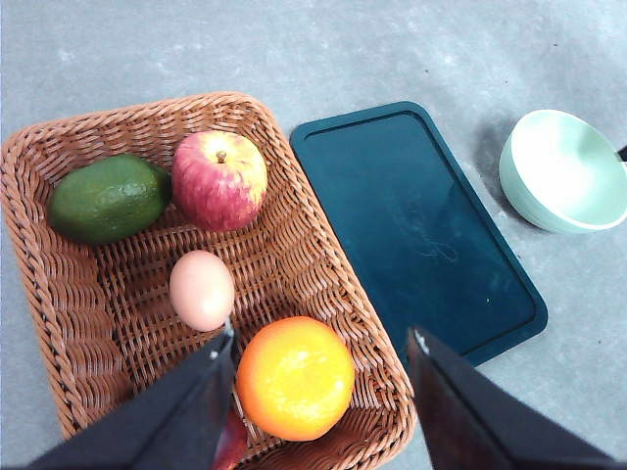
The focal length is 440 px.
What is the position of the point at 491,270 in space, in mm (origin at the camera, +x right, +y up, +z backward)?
(158, -35, -427)

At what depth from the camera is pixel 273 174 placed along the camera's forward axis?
0.366 m

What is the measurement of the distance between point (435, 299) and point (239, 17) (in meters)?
0.368

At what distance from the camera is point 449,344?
384 millimetres

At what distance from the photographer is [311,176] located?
42.3 centimetres

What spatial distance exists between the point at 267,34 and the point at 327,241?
0.285 metres

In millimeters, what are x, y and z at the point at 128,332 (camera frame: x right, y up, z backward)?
(-140, -70, -317)

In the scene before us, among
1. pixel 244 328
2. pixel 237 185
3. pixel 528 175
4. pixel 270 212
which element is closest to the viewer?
pixel 237 185

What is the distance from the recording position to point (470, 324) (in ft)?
1.303

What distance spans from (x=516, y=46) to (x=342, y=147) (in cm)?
32.3

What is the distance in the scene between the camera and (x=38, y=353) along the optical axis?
30.8 cm

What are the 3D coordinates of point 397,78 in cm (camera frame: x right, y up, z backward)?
(8.2, 17.9, -51.4)

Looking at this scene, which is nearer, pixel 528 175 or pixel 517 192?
pixel 517 192

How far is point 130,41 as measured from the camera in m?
0.442

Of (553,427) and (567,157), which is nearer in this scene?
(553,427)

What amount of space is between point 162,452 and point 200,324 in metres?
0.235

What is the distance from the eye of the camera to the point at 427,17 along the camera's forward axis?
0.576 meters

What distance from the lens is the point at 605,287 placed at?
461 millimetres

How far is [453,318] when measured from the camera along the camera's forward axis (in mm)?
396

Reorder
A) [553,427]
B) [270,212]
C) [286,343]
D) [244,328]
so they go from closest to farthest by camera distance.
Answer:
[553,427]
[286,343]
[244,328]
[270,212]

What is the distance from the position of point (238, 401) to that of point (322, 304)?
9.0cm

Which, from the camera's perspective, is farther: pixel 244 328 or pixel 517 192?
pixel 517 192

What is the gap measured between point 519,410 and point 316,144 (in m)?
0.382
